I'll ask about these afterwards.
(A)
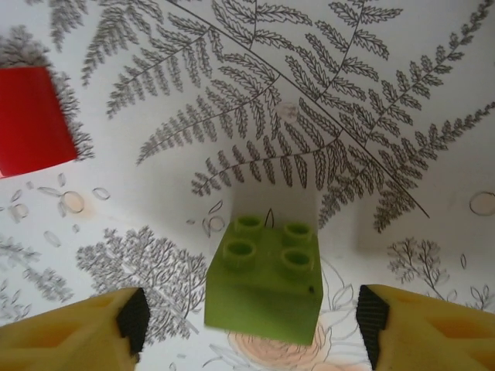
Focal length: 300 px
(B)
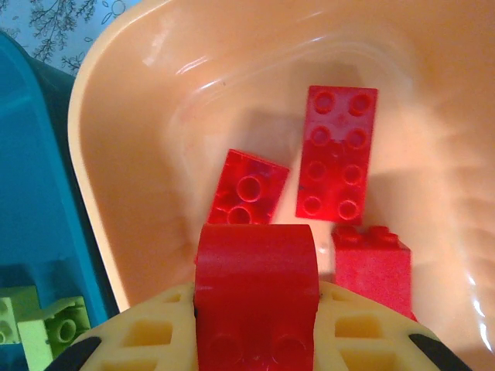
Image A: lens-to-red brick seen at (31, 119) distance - 0.095 m
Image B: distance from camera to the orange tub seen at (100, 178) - 0.126 m
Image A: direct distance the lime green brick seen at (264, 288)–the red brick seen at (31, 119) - 0.090 m
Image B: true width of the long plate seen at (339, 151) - 0.031 m
